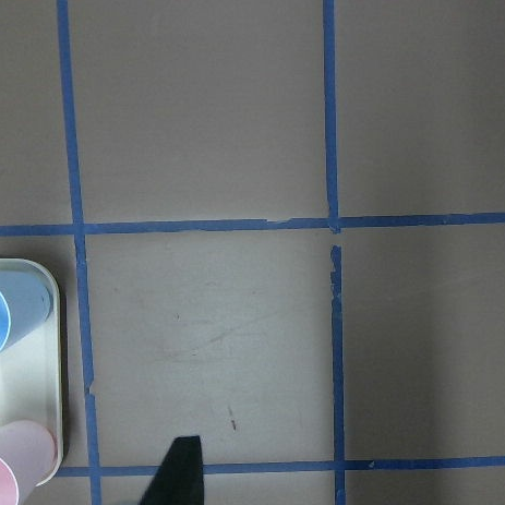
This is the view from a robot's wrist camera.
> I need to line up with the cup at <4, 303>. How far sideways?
left by 10.2 in
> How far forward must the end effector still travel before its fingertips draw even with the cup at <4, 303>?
9.3 in
